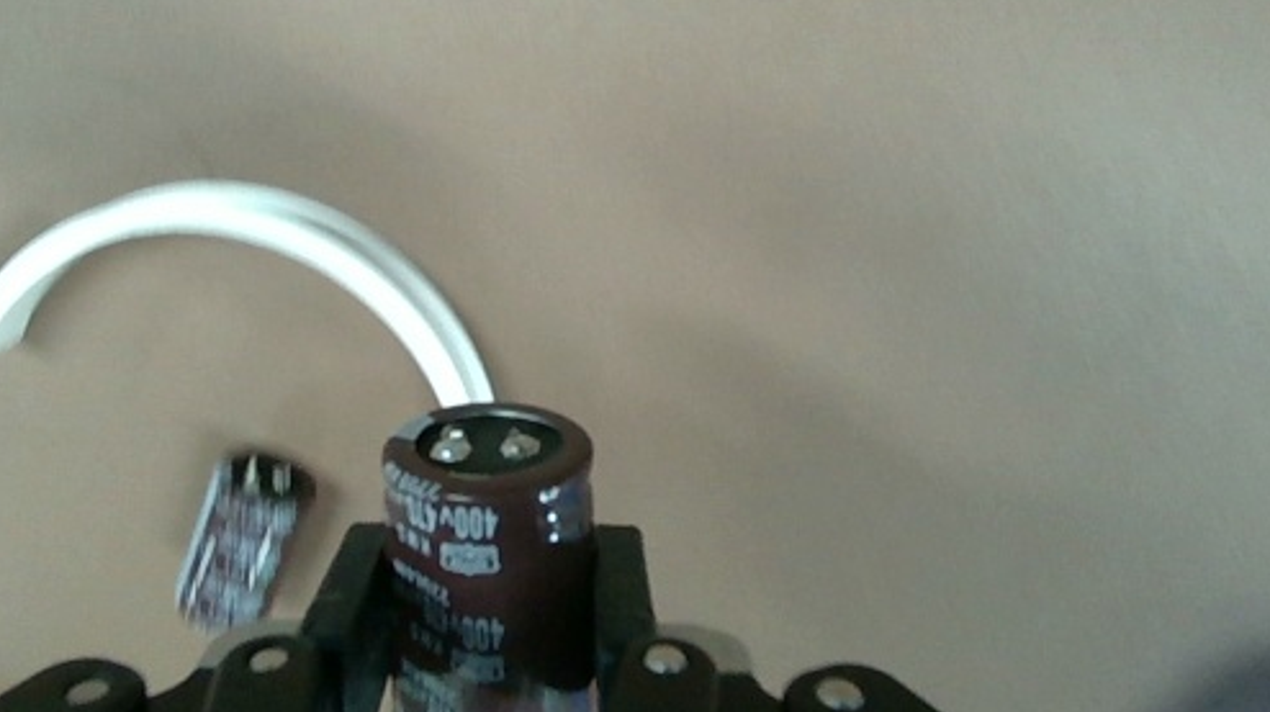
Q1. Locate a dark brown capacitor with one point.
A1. (487,551)

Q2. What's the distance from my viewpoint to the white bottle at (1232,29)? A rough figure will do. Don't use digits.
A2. Not visible.

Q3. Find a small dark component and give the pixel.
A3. (245,533)

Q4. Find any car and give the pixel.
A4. No car in this image.

